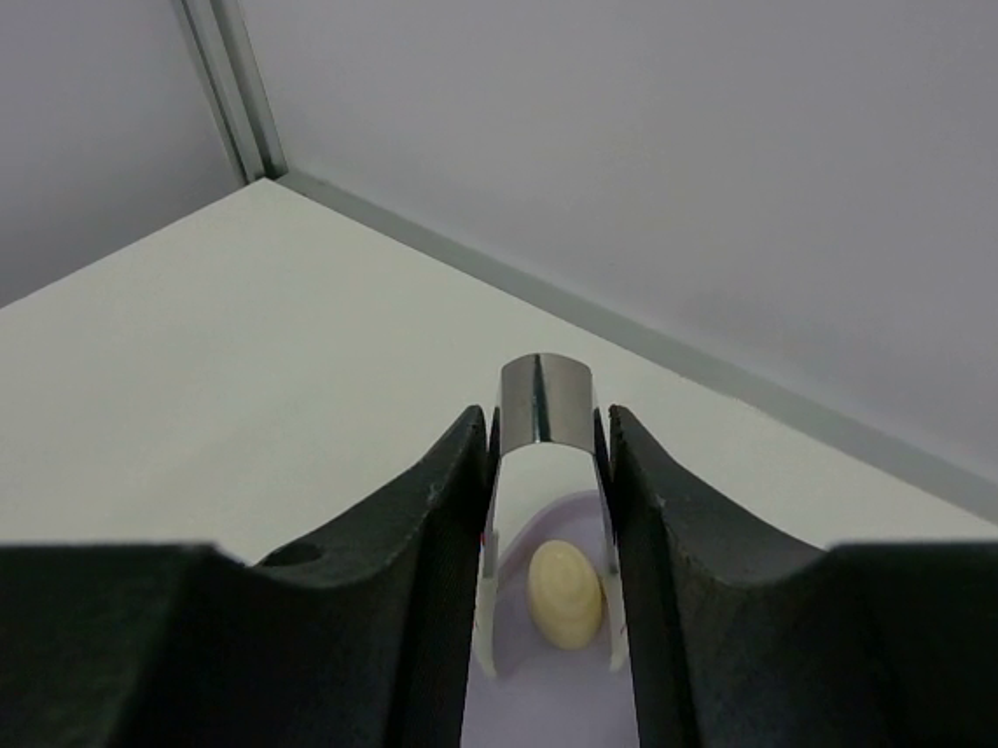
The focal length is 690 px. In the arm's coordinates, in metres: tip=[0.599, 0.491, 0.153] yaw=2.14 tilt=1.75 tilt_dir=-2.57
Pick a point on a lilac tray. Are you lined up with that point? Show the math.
Lilac tray: pixel (549, 696)
Going straight down, the gripper lands at: (541, 685)
Offset right in the image ≈ 0.003 m
Offset up in the image ≈ -0.003 m
Image right, in the arm's axes = (cos(yaw), sin(yaw)) = (cos(2.14), sin(2.14)) = (-0.539, 0.842)
Image up, in the arm's axes = (-sin(yaw), cos(yaw)) = (-0.842, -0.539)
Move = offset right × image right + offset up × image up = 0.003 × (-0.539, 0.842) + (-0.003) × (-0.842, -0.539) = (0.001, 0.004) m
Target = tip + move = (0.599, 0.491) + (0.001, 0.004) = (0.600, 0.495) m
Length of the move = √(0.001² + 0.004²) = 0.004 m
Lined up (within 0.02 m)? 0.004 < 0.02, so yes
